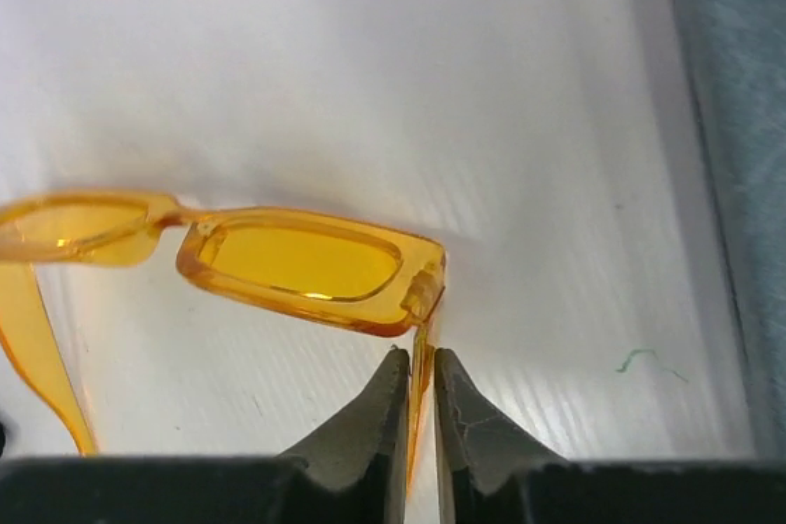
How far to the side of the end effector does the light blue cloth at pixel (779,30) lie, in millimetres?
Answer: 60 millimetres right
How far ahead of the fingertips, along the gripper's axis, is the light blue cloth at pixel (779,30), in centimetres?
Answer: Roughly 1.0 centimetres
